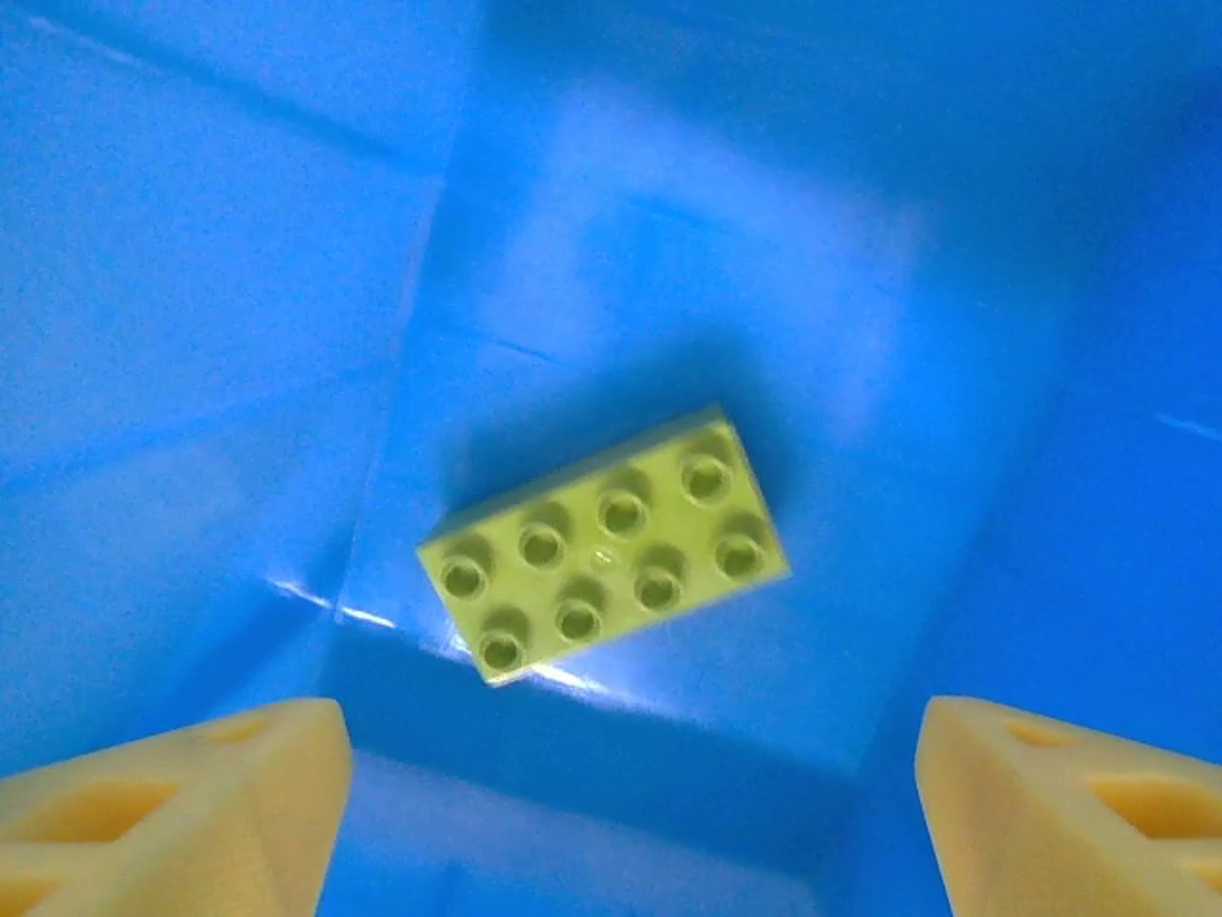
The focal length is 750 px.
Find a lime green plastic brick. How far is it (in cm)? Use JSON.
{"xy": [652, 530], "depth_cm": 14.2}
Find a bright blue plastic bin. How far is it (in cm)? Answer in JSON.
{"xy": [482, 201], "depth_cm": 14.5}
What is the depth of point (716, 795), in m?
0.178
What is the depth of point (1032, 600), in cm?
13.7
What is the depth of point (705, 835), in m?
0.181
